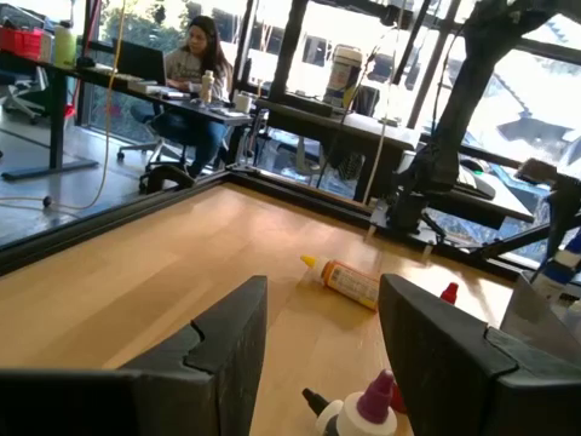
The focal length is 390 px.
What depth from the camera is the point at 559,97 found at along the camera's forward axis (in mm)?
2496

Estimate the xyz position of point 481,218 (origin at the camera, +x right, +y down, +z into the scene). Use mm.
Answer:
(482, 2, 1002)

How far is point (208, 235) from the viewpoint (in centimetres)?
55.1

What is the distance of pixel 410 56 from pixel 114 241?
3.070 ft

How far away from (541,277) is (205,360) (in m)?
0.516

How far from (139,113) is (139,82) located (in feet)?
2.916

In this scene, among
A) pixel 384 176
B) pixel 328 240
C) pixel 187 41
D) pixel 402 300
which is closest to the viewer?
pixel 402 300

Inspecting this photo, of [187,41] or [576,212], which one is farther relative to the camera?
[187,41]

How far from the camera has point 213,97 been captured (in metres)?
2.365

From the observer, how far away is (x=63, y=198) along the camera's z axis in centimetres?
227.5

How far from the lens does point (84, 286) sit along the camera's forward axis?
367 millimetres

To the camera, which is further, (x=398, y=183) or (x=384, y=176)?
(x=384, y=176)

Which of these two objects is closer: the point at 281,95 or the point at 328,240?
the point at 328,240

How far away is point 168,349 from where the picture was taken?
6.3 centimetres

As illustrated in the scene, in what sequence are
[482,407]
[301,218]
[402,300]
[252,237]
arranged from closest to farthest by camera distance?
[482,407] < [402,300] < [252,237] < [301,218]

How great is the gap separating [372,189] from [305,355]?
779mm

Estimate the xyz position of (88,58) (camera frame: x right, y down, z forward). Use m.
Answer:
(-1.124, -0.888, 2.144)

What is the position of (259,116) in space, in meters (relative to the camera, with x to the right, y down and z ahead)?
(-0.092, -0.300, 1.163)

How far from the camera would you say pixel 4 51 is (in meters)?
2.103

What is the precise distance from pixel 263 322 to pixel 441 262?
2.238 feet

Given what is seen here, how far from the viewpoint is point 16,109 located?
3398 millimetres

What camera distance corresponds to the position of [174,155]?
9.631 feet

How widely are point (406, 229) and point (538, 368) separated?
714mm
